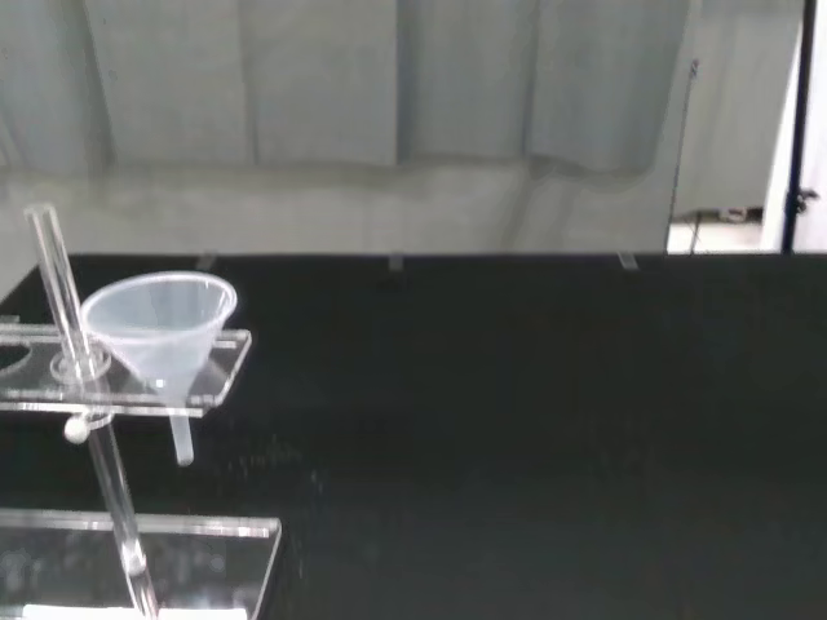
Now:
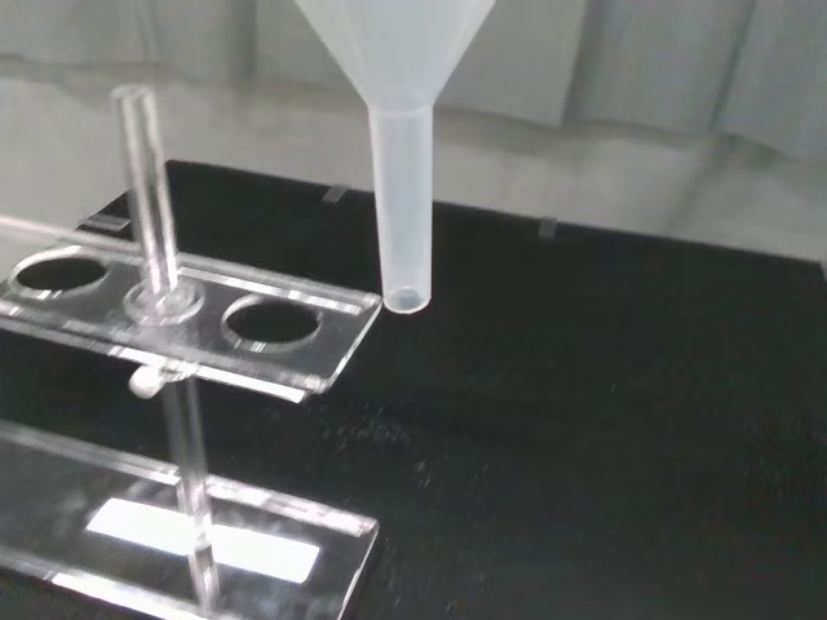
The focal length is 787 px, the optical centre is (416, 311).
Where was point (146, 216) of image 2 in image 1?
[59, 300]
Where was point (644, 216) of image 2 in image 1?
[486, 237]
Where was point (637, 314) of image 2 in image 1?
[478, 321]
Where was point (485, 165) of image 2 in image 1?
[341, 214]
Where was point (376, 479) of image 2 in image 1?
[277, 491]
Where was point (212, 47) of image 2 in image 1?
[67, 143]
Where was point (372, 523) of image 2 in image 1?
[276, 524]
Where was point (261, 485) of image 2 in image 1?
[181, 514]
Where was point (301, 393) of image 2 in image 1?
[200, 410]
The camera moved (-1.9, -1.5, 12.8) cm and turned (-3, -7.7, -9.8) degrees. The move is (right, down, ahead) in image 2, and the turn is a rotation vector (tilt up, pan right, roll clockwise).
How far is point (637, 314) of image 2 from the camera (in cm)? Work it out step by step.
Match in image 1: (478, 321)
Lens distortion: small
Without the rotation = (478, 321) rotated by (3, 7.7, 9.8) degrees = (587, 299)
Parallax in x = 587 - 637 = -50 px
Pixels from centre = 587 - 416 = 171 px
Depth = (focal length * move right - pixels from centre * move ahead) / parallax = (787 * (-1.9) - 171 * 12.8) / (-50) = (-1495.3 - 2188.8) / (-50) = -3684.1 / (-50) = 73.7 cm
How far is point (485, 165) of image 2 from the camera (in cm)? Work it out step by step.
Match in image 1: (341, 214)
Lens distortion: small
Without the rotation = (341, 214) rotated by (3, 7.7, 9.8) degrees = (468, 170)
Parallax in x = 468 - 485 = -17 px
Pixels from centre = 468 - 416 = 52 px
Depth = (focal length * move right - pixels from centre * move ahead) / parallax = (787 * (-1.9) - 52 * 12.8) / (-17) = (-1495.3 - 665.6) / (-17) = -2160.9 / (-17) = 127.1 cm
